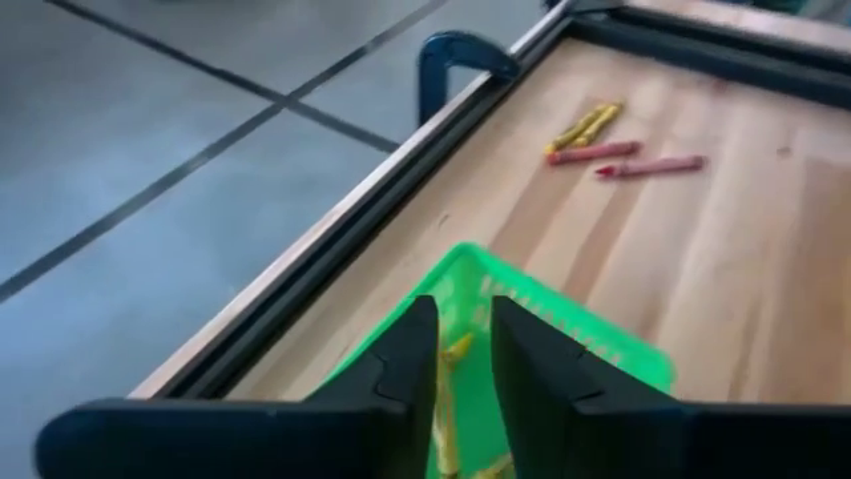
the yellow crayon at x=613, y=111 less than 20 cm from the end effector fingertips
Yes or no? no
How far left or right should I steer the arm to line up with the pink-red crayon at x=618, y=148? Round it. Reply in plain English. Laterally, the pink-red crayon at x=618, y=148 lies away from the gripper tips by 14 cm to the right.
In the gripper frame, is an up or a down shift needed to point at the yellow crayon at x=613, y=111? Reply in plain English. To aim directly at the yellow crayon at x=613, y=111, the end effector must shift, in its own frame, up.
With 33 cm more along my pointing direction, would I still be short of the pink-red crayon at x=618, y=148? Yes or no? no
